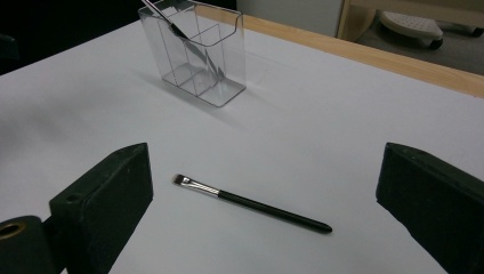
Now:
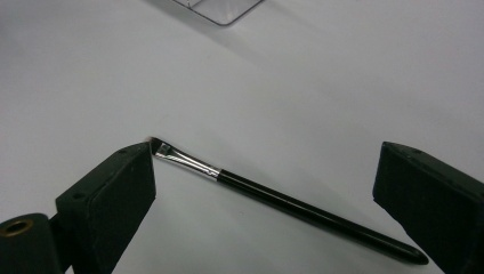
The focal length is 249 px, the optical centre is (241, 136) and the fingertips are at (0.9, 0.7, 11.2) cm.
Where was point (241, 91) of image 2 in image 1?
[231, 146]
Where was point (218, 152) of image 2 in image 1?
[226, 183]
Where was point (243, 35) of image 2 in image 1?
[231, 113]
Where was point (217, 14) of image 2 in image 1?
[214, 99]
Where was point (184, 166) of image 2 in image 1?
[197, 189]
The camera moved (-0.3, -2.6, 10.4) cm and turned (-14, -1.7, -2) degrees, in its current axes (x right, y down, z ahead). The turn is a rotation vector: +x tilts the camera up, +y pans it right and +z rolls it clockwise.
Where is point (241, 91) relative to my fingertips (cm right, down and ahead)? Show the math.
Same point in image 1: (231, 146)
Lens distortion: small
With the camera's turn undone = (231, 146) rotated by (14, 1.7, 2) degrees = (239, 84)
Shift in y = 84 - 91 = -7 px, too small to triangulate
Estimated depth ~ 16.6 cm
Right of the camera = (x - centre x) * depth / focal length = (241 - 241) * 16.6 / 249 = 0.0 cm
Down from the camera = (y - centre y) * depth / focal length = (91 - 136) * 16.6 / 249 = -3.0 cm
From the fingertips = (right, down, depth) - fingertips = (0.0, -3.0, 16.6) - (0.9, 0.7, 11.2) = (-0.9, -3.7, 5.4) cm
Between the fingers? no
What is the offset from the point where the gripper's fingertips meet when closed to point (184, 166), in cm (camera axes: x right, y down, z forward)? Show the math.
Same point in image 1: (197, 189)
Lens distortion: small
With the camera's turn undone = (197, 189) rotated by (14, 1.7, 2) degrees = (205, 126)
Shift in y = 126 - 166 = -40 px
Pixels from centre = 126 - 136 = -10 px
Depth = (focal length * move down - pixels from centre * move ahead) / shift = (249 * (-2.6) - (-10) * 10.4) / (-40) = (-647.4 - (-104)) / (-40) = -543.4 / (-40) = 13.6 cm
Right of the camera = (x - centre x) * depth / focal length = (184 - 241) * 13.6 / 249 = -3.1 cm
Down from the camera = (y - centre y) * depth / focal length = (166 - 136) * 13.6 / 249 = 1.6 cm
From the fingertips = (right, down, depth) - fingertips = (-3.1, 1.6, 13.6) - (0.9, 0.7, 11.2) = (-4.0, 0.9, 2.4) cm
Between the fingers? no
